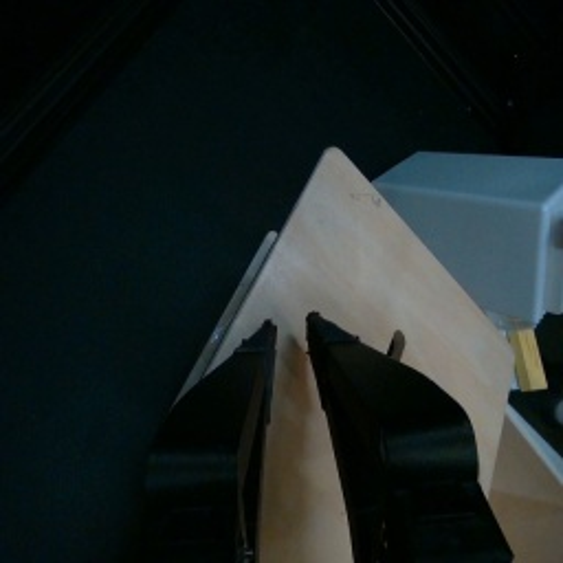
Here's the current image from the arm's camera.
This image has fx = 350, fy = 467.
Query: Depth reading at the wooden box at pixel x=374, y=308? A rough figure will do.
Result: 18 centimetres.
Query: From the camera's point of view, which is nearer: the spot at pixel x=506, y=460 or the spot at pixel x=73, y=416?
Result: The spot at pixel x=73, y=416.
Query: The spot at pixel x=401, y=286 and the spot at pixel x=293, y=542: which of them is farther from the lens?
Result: The spot at pixel x=401, y=286.
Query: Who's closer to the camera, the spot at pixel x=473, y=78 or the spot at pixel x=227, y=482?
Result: The spot at pixel x=227, y=482.
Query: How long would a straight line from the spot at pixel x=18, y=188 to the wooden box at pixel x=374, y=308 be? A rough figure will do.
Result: 23 centimetres.
